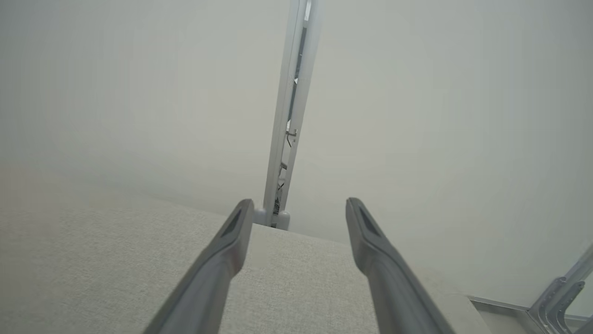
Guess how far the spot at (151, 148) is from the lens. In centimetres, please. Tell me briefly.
The camera sees the spot at (151, 148) at a depth of 65.2 centimetres.
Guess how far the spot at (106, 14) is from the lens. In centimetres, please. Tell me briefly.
The camera sees the spot at (106, 14) at a depth of 53.1 centimetres.
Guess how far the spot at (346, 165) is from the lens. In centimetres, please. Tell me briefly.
The camera sees the spot at (346, 165) at a depth of 63.1 centimetres.
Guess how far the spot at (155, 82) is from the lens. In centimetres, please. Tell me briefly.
The camera sees the spot at (155, 82) at a depth of 58.6 centimetres.
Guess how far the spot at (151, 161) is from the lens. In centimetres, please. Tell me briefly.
The camera sees the spot at (151, 161) at a depth of 66.7 centimetres.
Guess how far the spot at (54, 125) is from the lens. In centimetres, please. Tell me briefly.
The camera sees the spot at (54, 125) at a depth of 64.4 centimetres.
